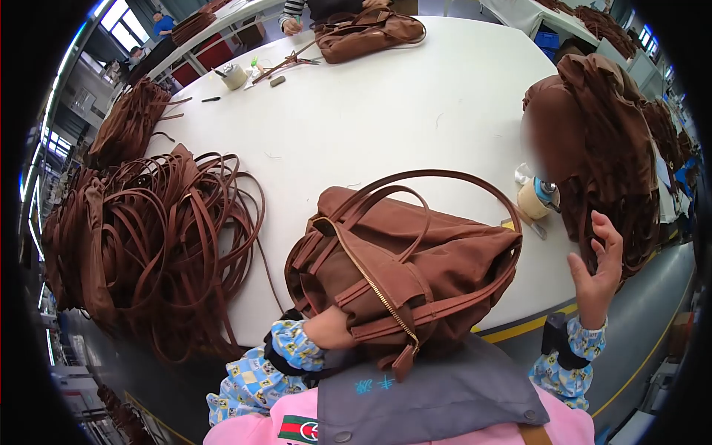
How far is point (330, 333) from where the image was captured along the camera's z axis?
21.8 centimetres

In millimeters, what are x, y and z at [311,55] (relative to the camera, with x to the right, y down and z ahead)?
(-300, -988, 1003)

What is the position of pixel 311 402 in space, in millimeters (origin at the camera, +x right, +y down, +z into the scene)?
(-48, 161, 160)

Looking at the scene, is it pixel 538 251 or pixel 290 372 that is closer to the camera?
pixel 290 372

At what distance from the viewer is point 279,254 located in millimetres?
506

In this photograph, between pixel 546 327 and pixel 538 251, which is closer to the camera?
pixel 546 327

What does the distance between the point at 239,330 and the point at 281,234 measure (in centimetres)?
26.3

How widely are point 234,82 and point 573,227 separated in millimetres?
1217

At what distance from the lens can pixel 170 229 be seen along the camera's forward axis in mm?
388

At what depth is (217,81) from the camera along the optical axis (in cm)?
73.7

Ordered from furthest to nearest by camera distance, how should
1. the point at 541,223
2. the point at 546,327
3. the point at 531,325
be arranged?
the point at 541,223
the point at 531,325
the point at 546,327

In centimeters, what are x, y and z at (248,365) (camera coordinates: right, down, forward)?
(-13.9, 16.7, 21.3)

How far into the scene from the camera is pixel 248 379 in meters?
0.19

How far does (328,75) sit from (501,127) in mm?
570

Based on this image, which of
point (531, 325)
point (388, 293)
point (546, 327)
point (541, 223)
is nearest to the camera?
point (388, 293)

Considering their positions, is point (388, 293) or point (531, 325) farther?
point (531, 325)

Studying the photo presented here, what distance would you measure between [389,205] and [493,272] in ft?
0.75

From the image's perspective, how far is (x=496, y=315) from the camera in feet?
1.35

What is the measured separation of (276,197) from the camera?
1.803 ft

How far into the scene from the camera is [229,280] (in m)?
0.47

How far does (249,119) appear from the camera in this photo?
0.65 m

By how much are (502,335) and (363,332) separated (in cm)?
40.8

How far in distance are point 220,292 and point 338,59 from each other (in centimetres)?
78.0
